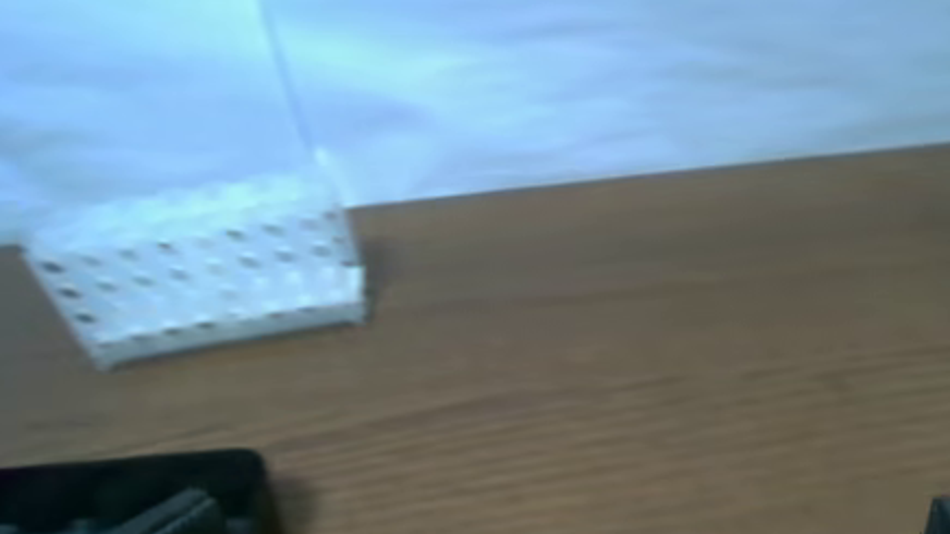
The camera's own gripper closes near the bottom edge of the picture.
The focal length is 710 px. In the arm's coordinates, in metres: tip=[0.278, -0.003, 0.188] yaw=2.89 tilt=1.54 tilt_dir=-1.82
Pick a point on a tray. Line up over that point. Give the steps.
Tray: pixel (9, 500)
Going straight down, the gripper lands: below the image
Offset right in the image ≈ -0.300 m
Offset up in the image ≈ 0.144 m
Image right, in the arm's axes = (cos(yaw), sin(yaw)) = (cos(2.89), sin(2.89)) = (-0.969, 0.249)
Image up, in the arm's axes = (-sin(yaw), cos(yaw)) = (-0.249, -0.969)
Move = offset right × image right + offset up × image up = -0.300 × (-0.969, 0.249) + 0.144 × (-0.249, -0.969) = (0.255, -0.214) m
Target = tip + move = (0.278, -0.003) + (0.255, -0.214) = (0.533, -0.217) m
Distance to move = √(0.255² + (-0.214)²) = 0.333 m
Lined up before the move (within 0.02 m)? 0.333 ≥ 0.02, so no
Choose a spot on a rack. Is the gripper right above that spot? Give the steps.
Rack: pixel (205, 267)
Going straight down, the gripper lands: below the image
Offset right in the image ≈ -0.259 m
Offset up in the image ≈ 0.293 m
Image right, in the arm's axes = (cos(yaw), sin(yaw)) = (cos(2.89), sin(2.89)) = (-0.969, 0.249)
Image up, in the arm's axes = (-sin(yaw), cos(yaw)) = (-0.249, -0.969)
Move = offset right × image right + offset up × image up = -0.259 × (-0.969, 0.249) + 0.293 × (-0.249, -0.969) = (0.178, -0.348) m
Target = tip + move = (0.278, -0.003) + (0.178, -0.348) = (0.456, -0.351) m
Distance to move = √(0.178² + (-0.348)²) = 0.391 m
Lined up (within 0.02 m)? 0.391 ≥ 0.02, so no
